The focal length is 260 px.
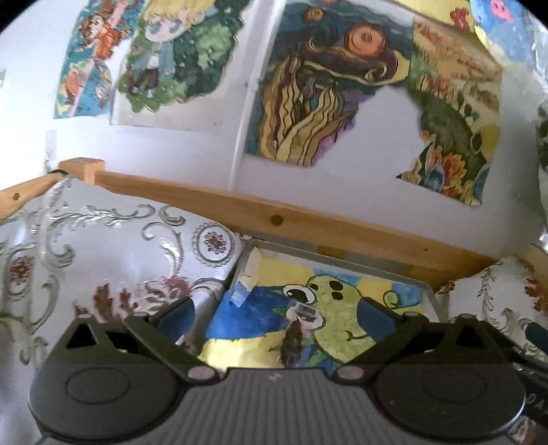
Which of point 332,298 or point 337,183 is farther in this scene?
point 337,183

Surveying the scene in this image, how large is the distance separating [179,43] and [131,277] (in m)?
0.447

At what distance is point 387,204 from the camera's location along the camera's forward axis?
468 mm

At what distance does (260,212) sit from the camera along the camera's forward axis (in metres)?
0.421

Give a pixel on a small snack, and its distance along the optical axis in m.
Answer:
(297, 329), 0.326 m

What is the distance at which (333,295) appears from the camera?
1.329ft

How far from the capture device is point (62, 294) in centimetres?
19.7

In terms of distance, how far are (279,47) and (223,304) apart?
442mm

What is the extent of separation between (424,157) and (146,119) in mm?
567

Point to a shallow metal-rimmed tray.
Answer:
(343, 259)

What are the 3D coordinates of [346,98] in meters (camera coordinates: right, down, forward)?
(0.128, -0.254, 0.401)

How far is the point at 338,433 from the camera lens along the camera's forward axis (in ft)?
0.126

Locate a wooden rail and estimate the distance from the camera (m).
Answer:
(274, 214), 0.422 m

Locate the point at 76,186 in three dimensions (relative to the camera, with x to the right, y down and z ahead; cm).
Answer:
(-29.5, -7.6, 28.5)

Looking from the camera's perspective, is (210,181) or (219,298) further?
(210,181)

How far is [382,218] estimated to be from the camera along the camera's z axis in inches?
18.86

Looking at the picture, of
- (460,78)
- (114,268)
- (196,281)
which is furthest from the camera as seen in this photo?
(460,78)

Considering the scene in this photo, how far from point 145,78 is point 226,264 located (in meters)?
0.418

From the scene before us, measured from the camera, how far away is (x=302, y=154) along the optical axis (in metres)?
0.446

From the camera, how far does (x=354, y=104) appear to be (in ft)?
1.326
